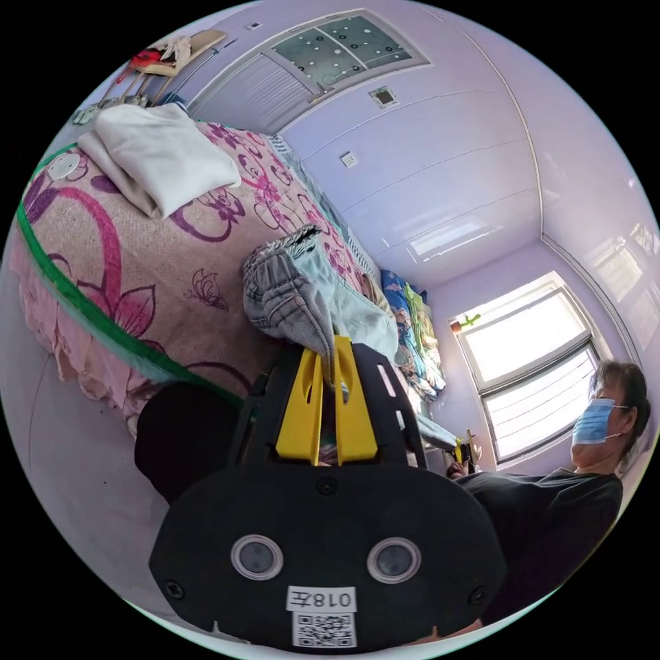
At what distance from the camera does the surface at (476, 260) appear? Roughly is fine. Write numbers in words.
two hundred seven centimetres

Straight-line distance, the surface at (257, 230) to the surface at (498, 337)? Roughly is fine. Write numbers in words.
two hundred forty-five centimetres

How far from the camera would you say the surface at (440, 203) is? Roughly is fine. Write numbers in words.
one hundred fifty-eight centimetres

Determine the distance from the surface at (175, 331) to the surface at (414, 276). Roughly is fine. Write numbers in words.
two hundred sixty-one centimetres

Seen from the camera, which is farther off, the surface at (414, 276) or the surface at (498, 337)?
the surface at (414, 276)

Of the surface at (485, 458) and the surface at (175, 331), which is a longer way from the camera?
the surface at (485, 458)

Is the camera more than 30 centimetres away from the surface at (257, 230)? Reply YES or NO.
YES

